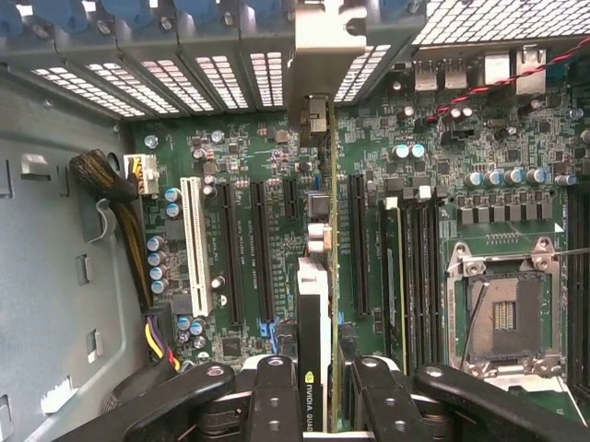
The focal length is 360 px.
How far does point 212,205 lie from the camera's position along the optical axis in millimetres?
231

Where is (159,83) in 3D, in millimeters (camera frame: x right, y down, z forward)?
(-59, -62, 158)

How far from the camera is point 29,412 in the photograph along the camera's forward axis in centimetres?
13.4

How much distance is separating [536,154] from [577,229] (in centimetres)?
5.7

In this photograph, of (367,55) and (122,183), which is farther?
(122,183)

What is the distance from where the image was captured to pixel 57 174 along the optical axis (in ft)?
0.53

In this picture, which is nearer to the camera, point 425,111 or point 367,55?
point 367,55

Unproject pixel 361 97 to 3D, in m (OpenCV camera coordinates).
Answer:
(0.040, -0.075, 0.211)

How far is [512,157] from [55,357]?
27.3cm

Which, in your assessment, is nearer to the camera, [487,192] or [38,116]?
[38,116]

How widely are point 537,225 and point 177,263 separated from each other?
0.24 metres

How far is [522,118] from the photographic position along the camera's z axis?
0.23m

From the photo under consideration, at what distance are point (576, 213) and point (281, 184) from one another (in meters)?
0.19

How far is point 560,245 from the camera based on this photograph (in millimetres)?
239

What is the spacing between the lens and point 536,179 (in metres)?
0.23

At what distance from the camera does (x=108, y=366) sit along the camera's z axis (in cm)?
19.2

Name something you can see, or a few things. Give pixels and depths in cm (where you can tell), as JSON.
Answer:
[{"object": "green motherboard", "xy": [433, 138], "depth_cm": 23.1}, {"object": "gpu", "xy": [317, 305]}]

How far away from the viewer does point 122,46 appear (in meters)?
0.12
